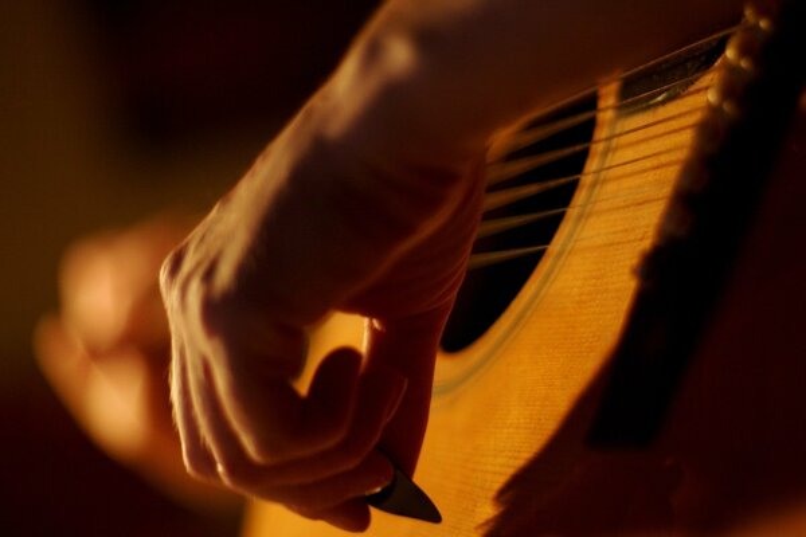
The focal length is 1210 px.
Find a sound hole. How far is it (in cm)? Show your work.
Position in the image: (531, 234)
Opposite edges: (456, 349), (593, 97)
Size in pixels = √((593 − 456)² + (349 − 97)²) = 287 px
Physical size ≈ 9.3 cm
Depth = focal length × physical size ÷ size in pixels = 1210 × 9.3 ÷ 287 = 39.2 cm
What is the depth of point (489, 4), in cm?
22.9
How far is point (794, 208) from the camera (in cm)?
26.0
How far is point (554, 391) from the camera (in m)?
0.313
